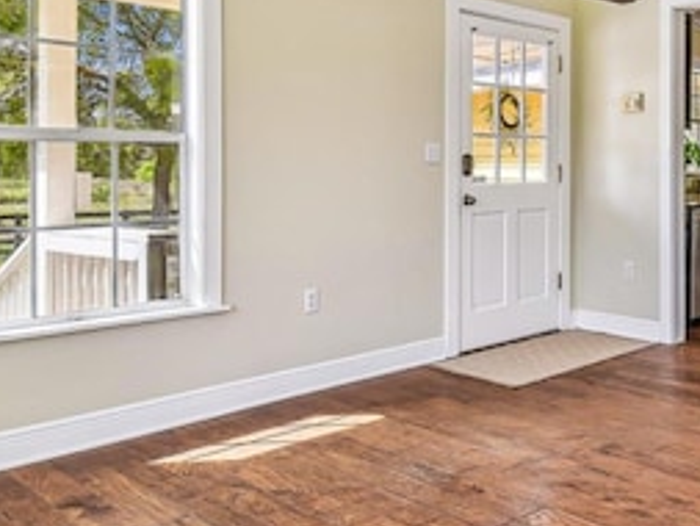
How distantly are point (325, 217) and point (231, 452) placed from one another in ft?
4.33

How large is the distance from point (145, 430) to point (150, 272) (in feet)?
2.25

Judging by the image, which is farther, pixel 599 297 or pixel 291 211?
pixel 599 297

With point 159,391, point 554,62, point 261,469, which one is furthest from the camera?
point 554,62

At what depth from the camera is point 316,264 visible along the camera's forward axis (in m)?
4.47

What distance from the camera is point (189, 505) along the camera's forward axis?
123 inches

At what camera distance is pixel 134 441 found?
3.91 meters

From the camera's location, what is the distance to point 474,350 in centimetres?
511

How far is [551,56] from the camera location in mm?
5341

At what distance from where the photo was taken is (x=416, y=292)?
4.87 meters

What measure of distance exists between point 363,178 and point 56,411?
1.76 meters

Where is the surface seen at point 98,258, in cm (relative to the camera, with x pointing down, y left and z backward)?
(-3, 101, -396)

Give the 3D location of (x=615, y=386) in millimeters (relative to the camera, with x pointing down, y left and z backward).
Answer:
(642, -1364, -4220)

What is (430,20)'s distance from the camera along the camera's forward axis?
474 centimetres

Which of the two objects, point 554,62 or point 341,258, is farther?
point 554,62

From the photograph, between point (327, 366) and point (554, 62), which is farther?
point (554, 62)

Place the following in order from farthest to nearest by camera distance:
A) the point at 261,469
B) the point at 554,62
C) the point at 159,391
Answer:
the point at 554,62 > the point at 159,391 > the point at 261,469

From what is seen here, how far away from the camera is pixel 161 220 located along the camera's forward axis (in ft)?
13.5

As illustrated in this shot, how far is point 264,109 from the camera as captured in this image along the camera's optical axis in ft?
13.8

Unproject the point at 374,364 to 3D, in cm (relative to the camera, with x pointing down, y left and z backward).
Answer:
(54, -16, -472)

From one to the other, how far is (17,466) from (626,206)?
3.58m

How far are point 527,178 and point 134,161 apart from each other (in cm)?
243

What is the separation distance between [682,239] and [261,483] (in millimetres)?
3139
